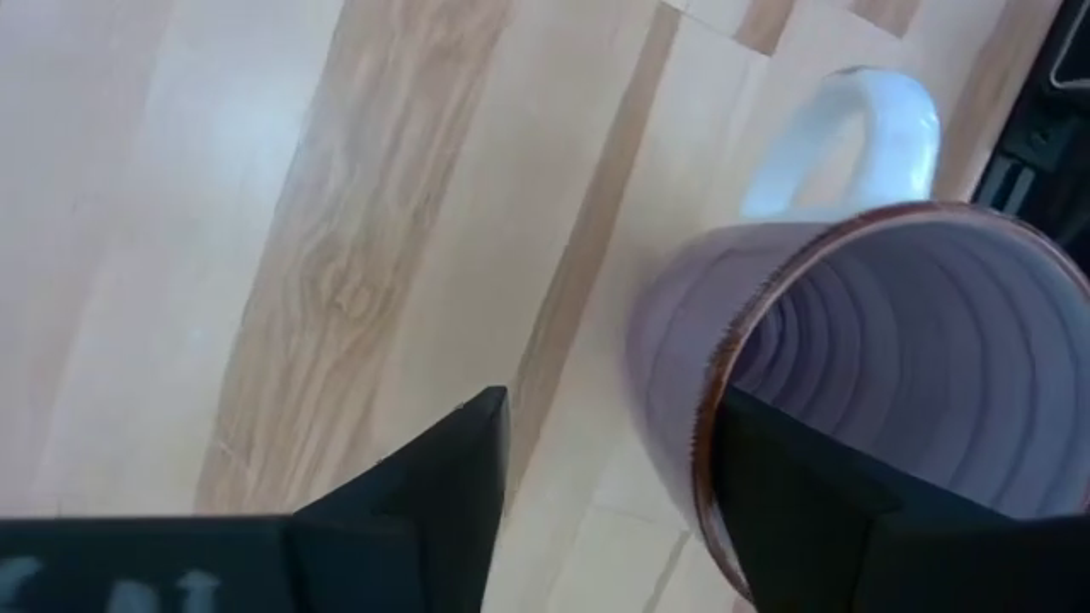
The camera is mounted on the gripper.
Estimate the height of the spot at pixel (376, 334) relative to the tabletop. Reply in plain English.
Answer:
The spot at pixel (376, 334) is 0.0 cm above the tabletop.
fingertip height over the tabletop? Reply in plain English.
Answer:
To bring its tips level with the tabletop, the hand must descend 8.5 cm.
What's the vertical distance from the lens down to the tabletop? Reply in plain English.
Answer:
The camera is 18.6 cm above the tabletop.
